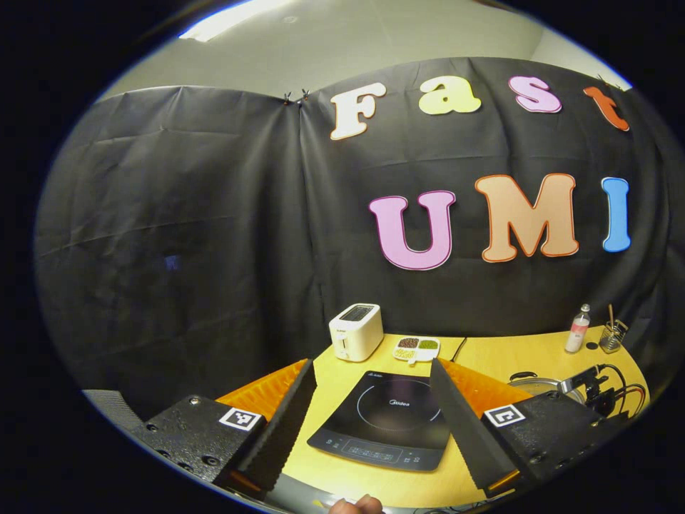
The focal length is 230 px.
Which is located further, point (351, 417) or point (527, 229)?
point (527, 229)

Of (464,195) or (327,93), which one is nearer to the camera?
(464,195)

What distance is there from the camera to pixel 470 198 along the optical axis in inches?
23.50

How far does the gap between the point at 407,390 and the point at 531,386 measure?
1.034ft

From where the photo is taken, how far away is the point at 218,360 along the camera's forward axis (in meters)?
0.628

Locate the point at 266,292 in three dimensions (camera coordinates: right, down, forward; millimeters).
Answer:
(-280, 144, 794)

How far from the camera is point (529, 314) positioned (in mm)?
562

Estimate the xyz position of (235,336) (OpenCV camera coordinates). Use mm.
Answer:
(-379, 307, 689)

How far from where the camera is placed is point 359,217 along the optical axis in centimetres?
79.7

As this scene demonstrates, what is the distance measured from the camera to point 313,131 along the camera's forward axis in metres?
0.837

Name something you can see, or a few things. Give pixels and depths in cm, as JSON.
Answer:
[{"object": "cooktop", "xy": [387, 421], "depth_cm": 35.4}]

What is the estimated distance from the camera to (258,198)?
2.632ft

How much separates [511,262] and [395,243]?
396 mm

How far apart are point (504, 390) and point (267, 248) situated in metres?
0.831

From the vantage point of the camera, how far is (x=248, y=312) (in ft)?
2.413

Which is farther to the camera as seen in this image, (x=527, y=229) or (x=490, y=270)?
(x=490, y=270)

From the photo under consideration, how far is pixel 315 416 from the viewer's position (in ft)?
1.414

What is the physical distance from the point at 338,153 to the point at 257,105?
20.50 inches
